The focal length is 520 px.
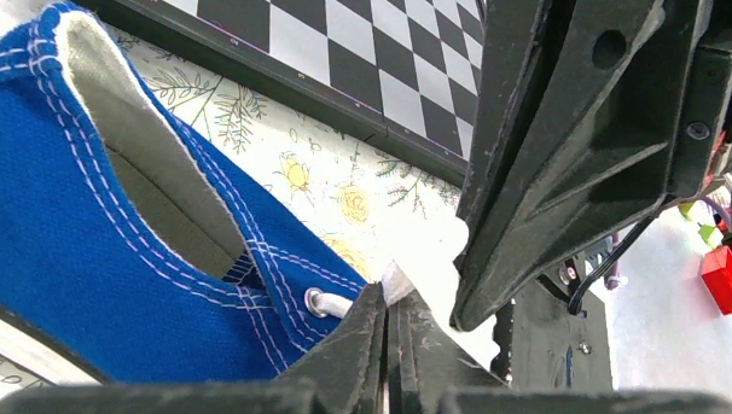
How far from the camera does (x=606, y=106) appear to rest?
14.2 centimetres

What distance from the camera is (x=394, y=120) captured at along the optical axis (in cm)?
29.8

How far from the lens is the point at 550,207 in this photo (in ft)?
0.453

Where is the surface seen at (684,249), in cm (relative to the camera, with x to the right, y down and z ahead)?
(44.0, 5.8, 68.2)

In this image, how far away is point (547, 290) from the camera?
0.370 m

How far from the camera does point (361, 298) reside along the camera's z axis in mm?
127

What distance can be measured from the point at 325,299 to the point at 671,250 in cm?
62.8

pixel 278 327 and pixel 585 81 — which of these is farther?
pixel 278 327

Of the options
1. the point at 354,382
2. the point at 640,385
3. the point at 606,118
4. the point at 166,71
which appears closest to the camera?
the point at 354,382

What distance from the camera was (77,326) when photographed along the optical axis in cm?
12.9

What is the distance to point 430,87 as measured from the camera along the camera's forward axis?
34.4 cm

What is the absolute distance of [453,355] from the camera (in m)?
0.089

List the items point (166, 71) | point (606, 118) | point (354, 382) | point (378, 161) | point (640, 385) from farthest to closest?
point (640, 385) → point (378, 161) → point (166, 71) → point (606, 118) → point (354, 382)

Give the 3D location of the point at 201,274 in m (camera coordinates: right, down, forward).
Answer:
(-0.041, 0.017, 0.131)

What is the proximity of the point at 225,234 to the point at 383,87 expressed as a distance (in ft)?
0.543

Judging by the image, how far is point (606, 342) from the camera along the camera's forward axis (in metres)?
0.393

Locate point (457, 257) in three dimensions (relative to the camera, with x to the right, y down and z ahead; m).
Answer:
(0.025, 0.014, 0.138)

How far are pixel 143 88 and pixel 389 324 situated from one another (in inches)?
3.21

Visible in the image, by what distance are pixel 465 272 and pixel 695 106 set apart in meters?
0.077

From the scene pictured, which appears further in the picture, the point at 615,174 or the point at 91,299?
the point at 615,174

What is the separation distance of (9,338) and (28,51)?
0.071m

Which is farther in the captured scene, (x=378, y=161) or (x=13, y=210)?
(x=378, y=161)

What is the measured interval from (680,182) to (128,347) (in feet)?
0.530
